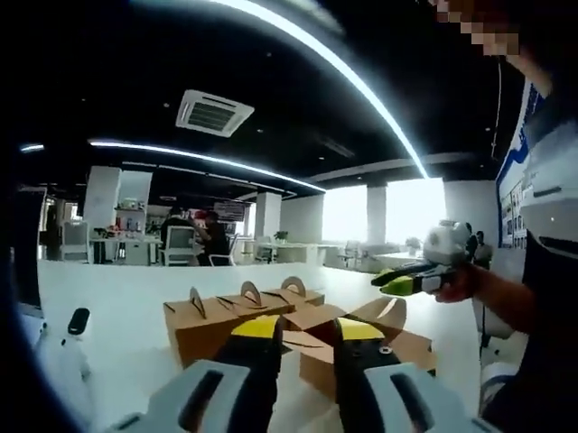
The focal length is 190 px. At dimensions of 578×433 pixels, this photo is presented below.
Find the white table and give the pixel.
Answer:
[117,290]

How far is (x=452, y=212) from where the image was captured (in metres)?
3.49

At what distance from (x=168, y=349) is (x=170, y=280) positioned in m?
0.49

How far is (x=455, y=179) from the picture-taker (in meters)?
3.42

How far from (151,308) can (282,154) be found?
376.5 cm

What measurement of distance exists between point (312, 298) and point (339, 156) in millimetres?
3900

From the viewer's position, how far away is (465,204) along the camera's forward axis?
3268mm

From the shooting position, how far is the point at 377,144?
311.7cm

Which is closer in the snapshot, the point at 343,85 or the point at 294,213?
the point at 343,85

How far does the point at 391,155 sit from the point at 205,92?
3.57 metres

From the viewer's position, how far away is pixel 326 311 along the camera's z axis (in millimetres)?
280

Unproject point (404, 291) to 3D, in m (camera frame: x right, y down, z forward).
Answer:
(0.151, 0.089, 0.249)

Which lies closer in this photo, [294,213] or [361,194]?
[361,194]

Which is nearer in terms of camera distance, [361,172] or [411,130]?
[411,130]

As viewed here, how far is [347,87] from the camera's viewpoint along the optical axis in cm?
173.2

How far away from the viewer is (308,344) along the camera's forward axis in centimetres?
17.4

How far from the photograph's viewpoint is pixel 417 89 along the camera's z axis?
59.13 inches

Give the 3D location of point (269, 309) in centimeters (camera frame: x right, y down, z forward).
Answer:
(-5.4, 12.2, 28.2)
